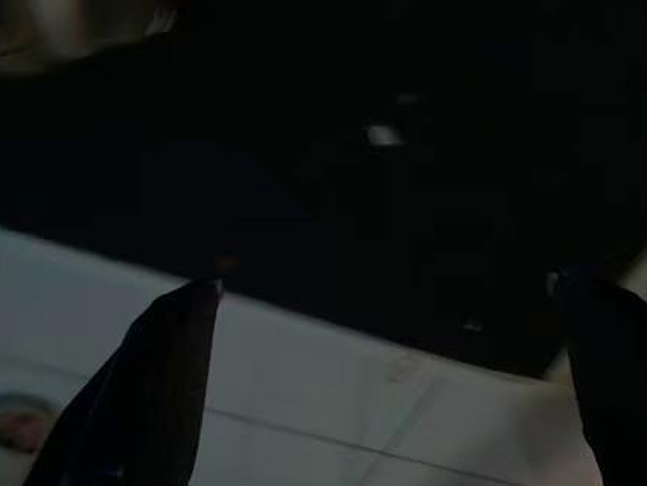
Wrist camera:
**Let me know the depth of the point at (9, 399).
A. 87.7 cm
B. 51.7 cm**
A.

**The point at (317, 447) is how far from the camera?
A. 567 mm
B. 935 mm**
B.

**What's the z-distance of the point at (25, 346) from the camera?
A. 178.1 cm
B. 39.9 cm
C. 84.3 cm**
C.

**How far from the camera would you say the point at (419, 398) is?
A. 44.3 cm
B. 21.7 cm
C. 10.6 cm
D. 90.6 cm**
D.

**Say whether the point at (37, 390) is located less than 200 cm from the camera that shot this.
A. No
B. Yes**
B.

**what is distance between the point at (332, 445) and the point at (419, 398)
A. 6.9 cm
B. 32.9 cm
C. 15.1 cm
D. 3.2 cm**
C.

